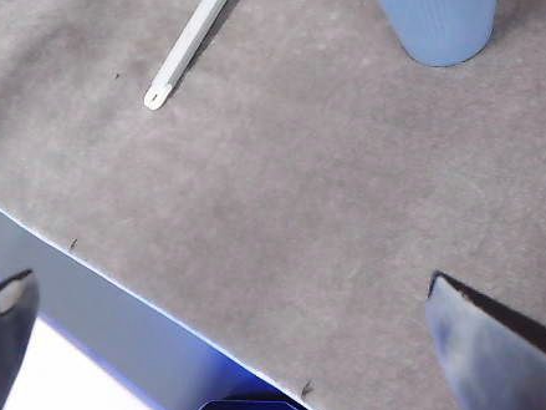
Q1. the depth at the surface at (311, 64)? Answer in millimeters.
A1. Roughly 411 millimeters

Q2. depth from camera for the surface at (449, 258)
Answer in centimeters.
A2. Roughly 32.2 centimeters

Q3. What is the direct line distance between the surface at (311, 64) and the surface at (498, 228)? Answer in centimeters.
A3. Roughly 17.6 centimeters

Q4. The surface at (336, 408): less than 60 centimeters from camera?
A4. Yep

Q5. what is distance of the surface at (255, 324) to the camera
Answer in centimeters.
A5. Roughly 34.9 centimeters

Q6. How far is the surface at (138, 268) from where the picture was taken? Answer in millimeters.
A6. Roughly 399 millimeters

